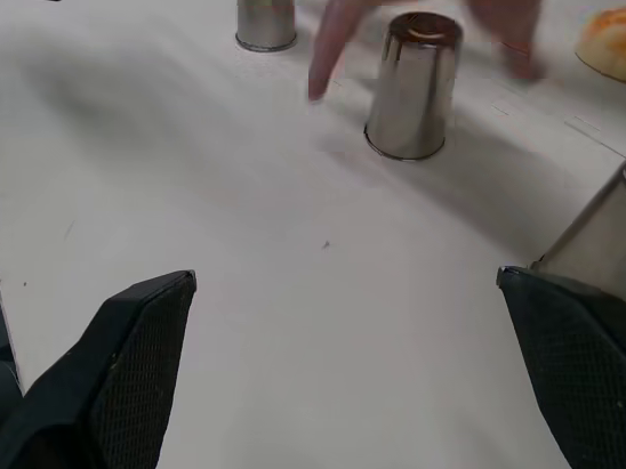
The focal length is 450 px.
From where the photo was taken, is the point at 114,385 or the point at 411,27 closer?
the point at 114,385

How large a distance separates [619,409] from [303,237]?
20.5 cm

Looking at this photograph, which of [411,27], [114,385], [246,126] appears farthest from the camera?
[246,126]

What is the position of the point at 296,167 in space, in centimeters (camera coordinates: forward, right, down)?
(30.4, -1.1, -4.5)

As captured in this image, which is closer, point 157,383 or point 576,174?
point 157,383

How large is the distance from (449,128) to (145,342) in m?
0.306

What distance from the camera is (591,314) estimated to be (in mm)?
74

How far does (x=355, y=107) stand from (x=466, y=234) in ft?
0.458

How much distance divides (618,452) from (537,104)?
1.155 feet

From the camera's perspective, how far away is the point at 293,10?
1.324 feet

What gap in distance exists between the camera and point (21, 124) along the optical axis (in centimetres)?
33.1

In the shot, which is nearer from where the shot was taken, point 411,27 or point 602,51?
point 411,27

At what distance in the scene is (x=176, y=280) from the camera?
0.307ft

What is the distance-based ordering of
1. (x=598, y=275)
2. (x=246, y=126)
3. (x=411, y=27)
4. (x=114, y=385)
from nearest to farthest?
(x=114, y=385)
(x=598, y=275)
(x=411, y=27)
(x=246, y=126)

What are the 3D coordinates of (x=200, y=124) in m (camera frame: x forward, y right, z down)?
(0.333, -0.083, -0.081)

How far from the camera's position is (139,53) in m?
0.398

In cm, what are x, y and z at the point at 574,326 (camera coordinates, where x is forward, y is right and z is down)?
(7.7, 4.4, 1.6)

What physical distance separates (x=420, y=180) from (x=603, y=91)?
8.19 inches

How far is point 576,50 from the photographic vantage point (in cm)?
41.7

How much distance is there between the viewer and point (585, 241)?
20.8 centimetres

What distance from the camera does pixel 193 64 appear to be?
38.8 cm

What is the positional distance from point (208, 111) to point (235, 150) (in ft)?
0.174

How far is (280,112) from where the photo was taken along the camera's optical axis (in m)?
0.345
